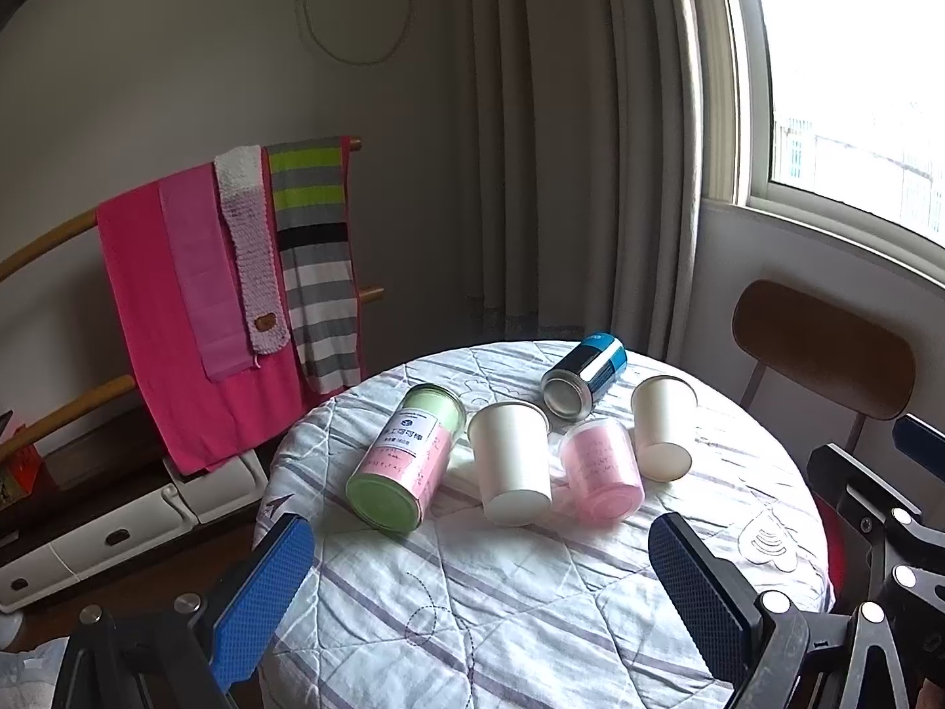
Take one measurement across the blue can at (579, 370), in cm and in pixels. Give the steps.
True size: about 5.8 cm
Opposite edges: (565, 356), (603, 394)
Apparent size = sqrt((603 - 565)^2 + (394 - 356)^2) = 54 px
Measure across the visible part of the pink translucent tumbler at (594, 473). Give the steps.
True size: about 5.6 cm
Opposite edges: (567, 482), (635, 460)
Apparent size = sqrt((635 - 567)^2 + (482 - 460)^2) = 71 px
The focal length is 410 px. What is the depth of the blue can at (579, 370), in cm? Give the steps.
Depth = focal length * true size / apparent size = 410 * 5.8 / 54 = 44.0 cm
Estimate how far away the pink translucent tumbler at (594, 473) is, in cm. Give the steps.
Depth = focal length * true size / apparent size = 410 * 5.6 / 71 = 32.3 cm
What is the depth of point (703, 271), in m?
0.822
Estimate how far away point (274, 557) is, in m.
0.085
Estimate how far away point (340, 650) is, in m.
0.219
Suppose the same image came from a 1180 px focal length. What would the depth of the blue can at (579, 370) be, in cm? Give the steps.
Depth = focal length * true size / apparent size = 1180 * 5.8 / 54 = 126.7 cm
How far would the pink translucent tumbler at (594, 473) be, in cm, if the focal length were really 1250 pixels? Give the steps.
Depth = focal length * true size / apparent size = 1250 * 5.6 / 71 = 98.6 cm
